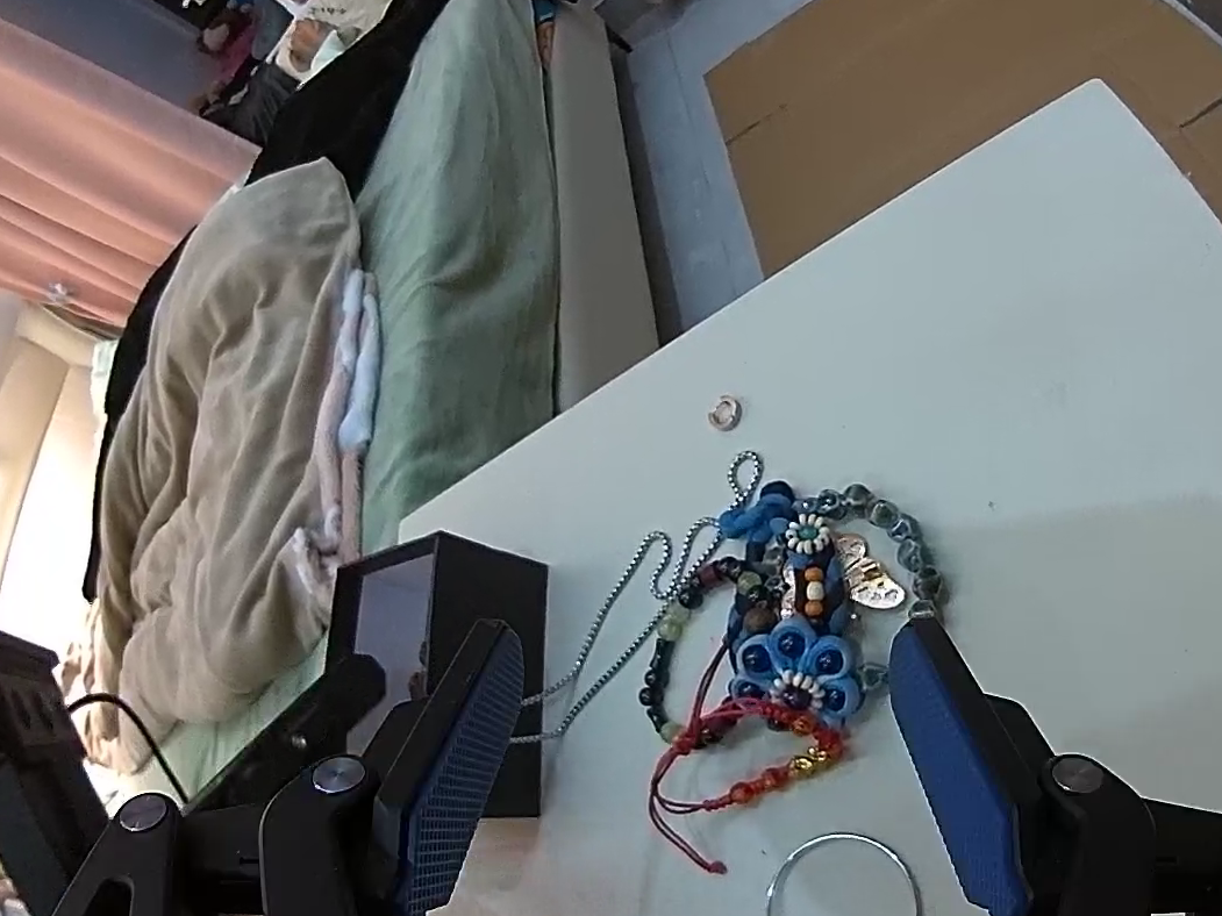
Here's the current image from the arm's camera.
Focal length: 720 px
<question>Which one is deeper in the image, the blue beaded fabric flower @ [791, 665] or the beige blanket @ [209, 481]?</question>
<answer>beige blanket</answer>
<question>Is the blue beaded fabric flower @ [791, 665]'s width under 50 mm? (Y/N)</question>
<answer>Y</answer>
